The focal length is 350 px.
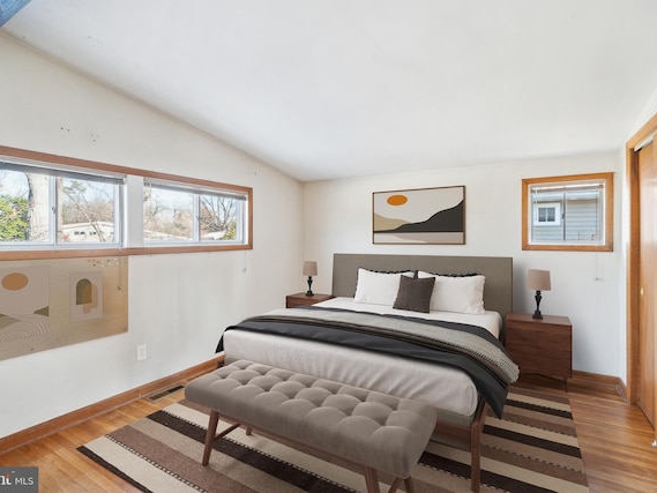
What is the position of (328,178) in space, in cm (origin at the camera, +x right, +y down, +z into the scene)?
(0, -93, 486)

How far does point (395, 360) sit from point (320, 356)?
1.73 feet

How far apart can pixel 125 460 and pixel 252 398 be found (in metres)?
1.04

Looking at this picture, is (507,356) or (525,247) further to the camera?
(525,247)

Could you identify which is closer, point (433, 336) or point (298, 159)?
point (433, 336)

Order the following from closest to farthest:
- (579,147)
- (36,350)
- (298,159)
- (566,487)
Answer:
1. (566,487)
2. (36,350)
3. (579,147)
4. (298,159)

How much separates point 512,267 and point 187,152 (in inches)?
138

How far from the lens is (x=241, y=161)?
412 centimetres

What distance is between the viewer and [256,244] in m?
4.35

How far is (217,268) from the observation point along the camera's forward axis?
384 cm

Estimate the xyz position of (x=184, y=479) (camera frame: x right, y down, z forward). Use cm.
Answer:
(-83, 133, 202)

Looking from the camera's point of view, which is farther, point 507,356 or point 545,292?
point 545,292

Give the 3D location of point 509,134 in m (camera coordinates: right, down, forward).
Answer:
(1.59, -0.99, 3.12)

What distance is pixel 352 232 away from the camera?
15.6 feet

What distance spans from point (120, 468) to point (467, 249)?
3.64 metres

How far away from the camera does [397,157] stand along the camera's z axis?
3.91m

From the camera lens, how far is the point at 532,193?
3.76 m

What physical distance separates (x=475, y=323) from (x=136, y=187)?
316 centimetres

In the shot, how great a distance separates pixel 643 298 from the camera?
273 cm

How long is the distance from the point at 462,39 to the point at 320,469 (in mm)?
2611

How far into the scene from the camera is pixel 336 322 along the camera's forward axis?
9.07 feet

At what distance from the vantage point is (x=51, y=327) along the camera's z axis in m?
2.57

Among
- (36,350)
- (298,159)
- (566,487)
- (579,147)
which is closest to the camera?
(566,487)
